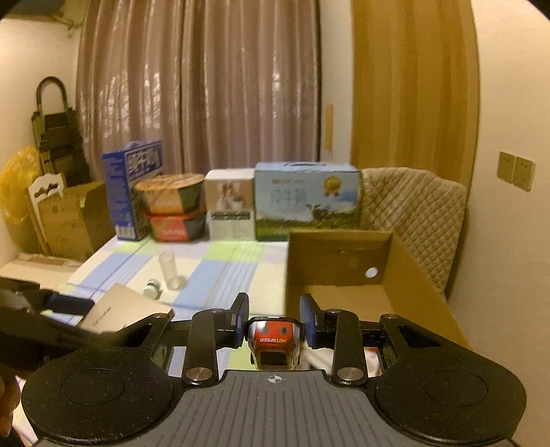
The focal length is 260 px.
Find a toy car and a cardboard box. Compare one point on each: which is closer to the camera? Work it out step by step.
Toy car: at (275, 340), depth ≈ 10.6 cm
Cardboard box: at (295, 194), depth ≈ 66.3 cm
Compare the depths: 10.6 < 66.3
Answer: toy car
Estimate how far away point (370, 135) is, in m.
0.727
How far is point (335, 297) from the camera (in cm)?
50.3
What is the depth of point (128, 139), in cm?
154.6
